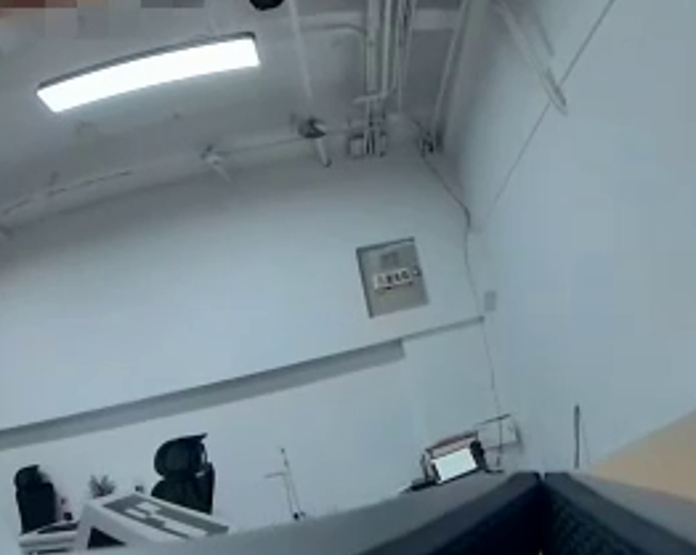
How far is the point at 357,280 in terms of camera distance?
9.951 ft

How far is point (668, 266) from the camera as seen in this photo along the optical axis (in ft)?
3.023

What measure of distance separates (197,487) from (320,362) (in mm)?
1381

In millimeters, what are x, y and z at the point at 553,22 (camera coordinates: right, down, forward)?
(710, -1032, 1283)

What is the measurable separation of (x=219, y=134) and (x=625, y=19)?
270.0 centimetres

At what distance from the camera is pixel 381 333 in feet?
9.643

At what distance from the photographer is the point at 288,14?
2.161 meters

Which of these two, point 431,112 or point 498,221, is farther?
point 431,112

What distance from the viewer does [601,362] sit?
1.415 metres

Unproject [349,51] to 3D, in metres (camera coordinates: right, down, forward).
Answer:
(-0.075, -1.400, 2.457)

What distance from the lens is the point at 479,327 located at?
286.2 cm

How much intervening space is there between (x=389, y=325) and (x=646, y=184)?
2.167 meters

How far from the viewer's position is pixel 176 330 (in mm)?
3132

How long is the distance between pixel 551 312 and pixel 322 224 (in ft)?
6.143

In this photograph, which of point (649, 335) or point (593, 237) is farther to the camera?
point (593, 237)

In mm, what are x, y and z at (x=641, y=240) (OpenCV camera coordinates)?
(905, -130, 1029)

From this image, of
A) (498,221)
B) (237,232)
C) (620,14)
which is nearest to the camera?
(620,14)

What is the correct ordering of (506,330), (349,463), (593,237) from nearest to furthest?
(593,237), (506,330), (349,463)

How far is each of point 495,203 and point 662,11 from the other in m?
1.563

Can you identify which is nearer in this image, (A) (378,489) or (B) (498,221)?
(B) (498,221)

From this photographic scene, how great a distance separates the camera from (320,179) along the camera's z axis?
3223 millimetres

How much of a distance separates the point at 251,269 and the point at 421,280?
1244 mm

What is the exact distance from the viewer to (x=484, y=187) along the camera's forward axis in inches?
94.58
